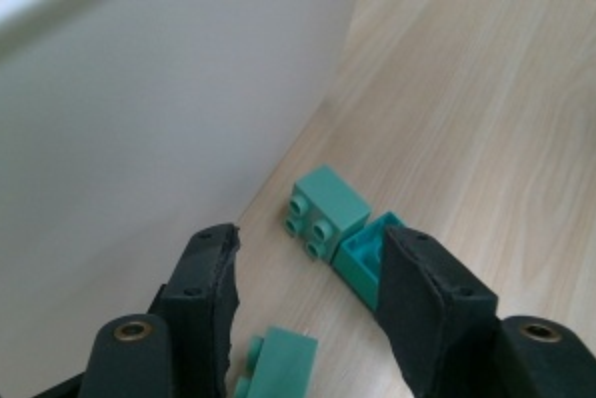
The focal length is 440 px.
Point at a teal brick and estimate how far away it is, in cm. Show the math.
Position in the image: (271, 395)
Edge pixels: (253, 374), (306, 391)
Apparent size = √((306 − 253)² + (391 − 374)²) = 56 px
True size ≈ 1.9 cm
Distance from the camera = focal length × true size / apparent size = 440 × 1.9 / 56 = 14.9 cm
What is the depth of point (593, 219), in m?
0.237
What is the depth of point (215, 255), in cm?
8.7
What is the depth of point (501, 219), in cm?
23.1
